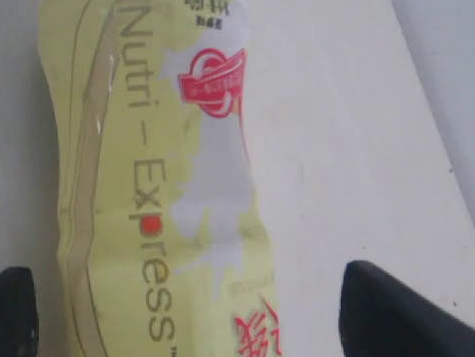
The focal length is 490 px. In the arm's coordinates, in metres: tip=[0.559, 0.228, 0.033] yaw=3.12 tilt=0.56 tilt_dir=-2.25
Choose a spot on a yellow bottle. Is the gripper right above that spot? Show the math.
Yellow bottle: pixel (156, 194)
Where the gripper would land: (189, 301)
Offset right in the picture: about -0.009 m
Offset up in the picture: about 0.026 m
Picture right, in the arm's axes = (cos(yaw), sin(yaw)) = (cos(3.12), sin(3.12)) = (-1.000, 0.022)
Picture up, in the arm's axes = (-sin(yaw), cos(yaw)) = (-0.022, -1.000)
Move = offset right * picture right + offset up * picture up = -0.009 * (-1.000, 0.022) + 0.026 * (-0.022, -1.000) = (0.008, -0.026) m
Target = tip + move = (0.559, 0.228) + (0.008, -0.026) = (0.567, 0.202) m
Distance to move = sqrt(0.008^2 + (-0.026)^2) = 0.027 m
Lined up (within 0.02 m)? 0.027 >= 0.02, so no
